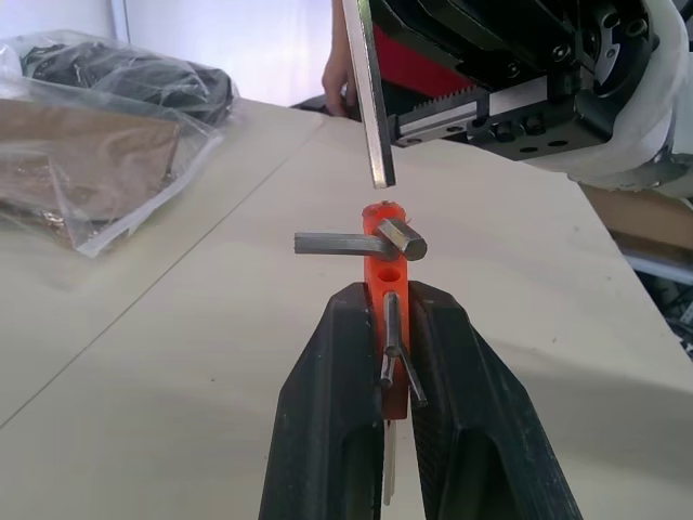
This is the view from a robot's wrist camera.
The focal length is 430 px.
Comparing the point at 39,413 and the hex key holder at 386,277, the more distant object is the point at 39,413.
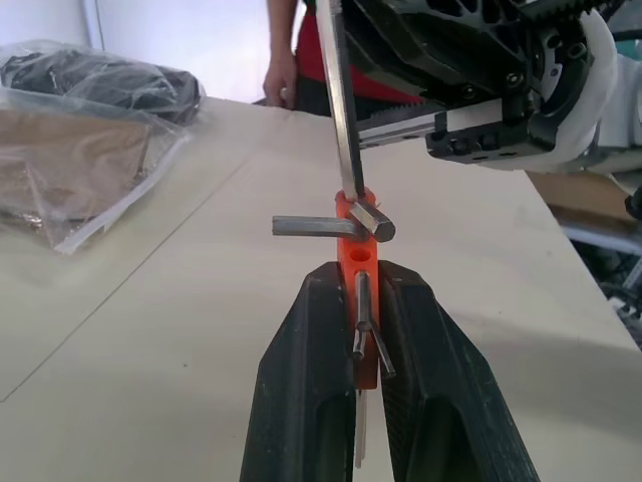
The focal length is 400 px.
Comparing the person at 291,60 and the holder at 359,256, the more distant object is the person.
